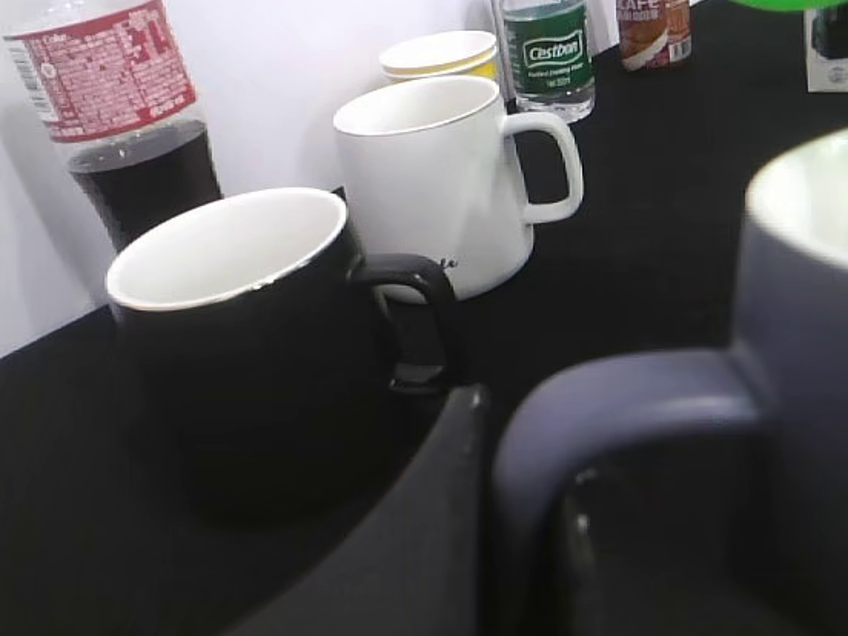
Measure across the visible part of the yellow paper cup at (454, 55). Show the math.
Physical size: about 7.2 cm
Endpoints: (380, 57), (496, 55)
Size in pixels = sqrt((496 - 380)^2 + (57 - 55)^2) = 116 px
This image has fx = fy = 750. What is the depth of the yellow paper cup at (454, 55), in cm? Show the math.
Distance = focal length * physical size / size in pixels = 750 * 7.2 / 116 = 46.6 cm
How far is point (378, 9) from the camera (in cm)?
49.9
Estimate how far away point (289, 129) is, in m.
0.465
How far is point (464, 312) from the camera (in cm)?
33.4
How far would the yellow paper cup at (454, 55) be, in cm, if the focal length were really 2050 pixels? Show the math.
Distance = focal length * physical size / size in pixels = 2050 * 7.2 / 116 = 127.2 cm
